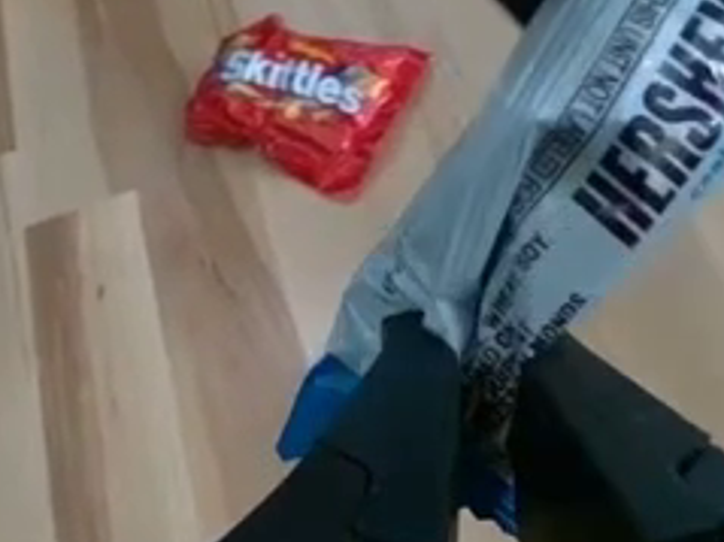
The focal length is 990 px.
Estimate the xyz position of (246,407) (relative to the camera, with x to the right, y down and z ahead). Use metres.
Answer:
(-0.036, 0.043, 0.318)

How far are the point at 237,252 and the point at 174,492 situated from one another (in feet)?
0.280

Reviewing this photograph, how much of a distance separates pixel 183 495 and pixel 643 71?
9.94 inches

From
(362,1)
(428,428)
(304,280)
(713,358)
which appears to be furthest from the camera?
(362,1)

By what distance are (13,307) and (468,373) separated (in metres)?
0.292

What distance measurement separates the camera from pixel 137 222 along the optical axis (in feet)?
1.196

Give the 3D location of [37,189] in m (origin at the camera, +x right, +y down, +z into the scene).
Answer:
(-0.124, -0.032, 0.381)

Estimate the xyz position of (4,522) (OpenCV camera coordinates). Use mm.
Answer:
(-110, 77, 314)

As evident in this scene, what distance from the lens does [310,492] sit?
0.224 feet

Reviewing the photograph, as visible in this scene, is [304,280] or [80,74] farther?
[80,74]

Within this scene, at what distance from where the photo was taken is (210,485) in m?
0.307

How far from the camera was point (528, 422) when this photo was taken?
0.089m

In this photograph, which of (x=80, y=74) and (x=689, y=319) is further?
(x=80, y=74)

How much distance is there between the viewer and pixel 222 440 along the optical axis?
0.314m

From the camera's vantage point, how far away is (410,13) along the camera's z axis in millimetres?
392

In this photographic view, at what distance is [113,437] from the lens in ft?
1.056

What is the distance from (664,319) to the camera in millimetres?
305

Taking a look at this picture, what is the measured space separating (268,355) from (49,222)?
0.353 ft

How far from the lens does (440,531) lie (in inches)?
2.50

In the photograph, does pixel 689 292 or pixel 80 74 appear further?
pixel 80 74

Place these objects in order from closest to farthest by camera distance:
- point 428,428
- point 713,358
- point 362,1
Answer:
point 428,428 → point 713,358 → point 362,1

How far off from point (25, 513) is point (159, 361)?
0.061 metres
